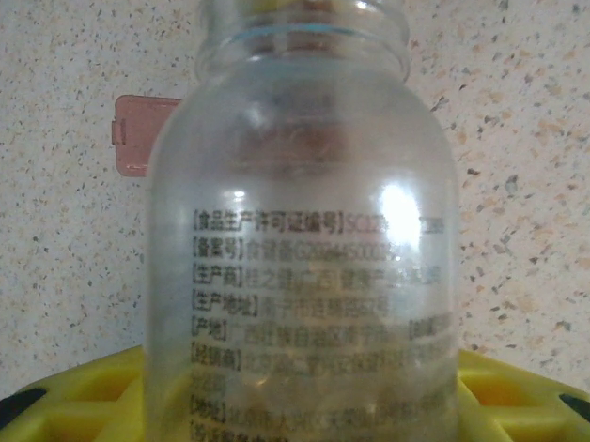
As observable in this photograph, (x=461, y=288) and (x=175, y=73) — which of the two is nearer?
(x=461, y=288)

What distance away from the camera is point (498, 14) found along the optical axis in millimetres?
119

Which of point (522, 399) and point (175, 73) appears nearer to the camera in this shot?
point (522, 399)

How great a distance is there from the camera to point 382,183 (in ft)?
0.167

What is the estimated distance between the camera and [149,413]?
0.059 metres

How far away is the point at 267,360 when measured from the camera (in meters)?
0.045

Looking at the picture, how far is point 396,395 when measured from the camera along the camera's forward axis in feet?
0.157

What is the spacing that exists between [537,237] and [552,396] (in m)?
0.063

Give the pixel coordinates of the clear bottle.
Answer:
(303,239)

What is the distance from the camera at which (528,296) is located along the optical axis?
0.111m

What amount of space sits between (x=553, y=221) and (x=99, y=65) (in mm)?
221

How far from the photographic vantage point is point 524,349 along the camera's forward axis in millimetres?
110

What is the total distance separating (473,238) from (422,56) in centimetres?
6.6

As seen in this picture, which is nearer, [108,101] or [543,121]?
[543,121]

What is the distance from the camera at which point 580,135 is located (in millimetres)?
108

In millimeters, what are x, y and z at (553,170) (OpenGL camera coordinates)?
(79, 15, -110)

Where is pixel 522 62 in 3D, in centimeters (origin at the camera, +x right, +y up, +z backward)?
(7.3, 5.1, -11.5)

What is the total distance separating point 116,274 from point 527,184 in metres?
0.180
